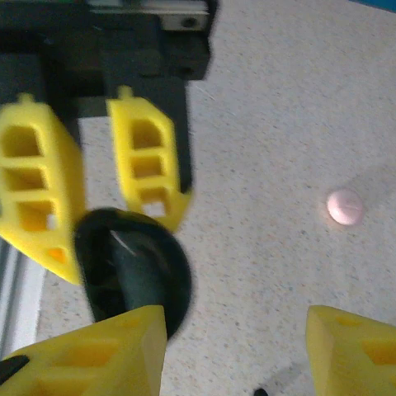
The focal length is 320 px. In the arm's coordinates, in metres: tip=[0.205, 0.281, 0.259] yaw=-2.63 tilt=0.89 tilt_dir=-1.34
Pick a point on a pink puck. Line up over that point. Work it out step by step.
Pink puck: pixel (346, 207)
Spot straight below the gripper: (155, 329)
Offset right in the image ~ 0.223 m
Offset up in the image ~ 0.141 m
Image right, in the arm's axes = (cos(yaw), sin(yaw)) = (cos(-2.63), sin(-2.63)) = (-0.872, -0.490)
Image up, in the arm's axes = (-sin(yaw), cos(yaw)) = (0.490, -0.872)
Move = offset right * image right + offset up * image up = 0.223 * (-0.872, -0.490) + 0.141 * (0.490, -0.872) = (-0.125, -0.232) m
Goal = tip + move = (0.205, 0.281) + (-0.125, -0.232) = (0.080, 0.049) m
Length of the move = sqrt((-0.125)**2 + (-0.232)**2) = 0.264 m
Lined up before moving (within 0.02 m)? 0.264 >= 0.02, so no
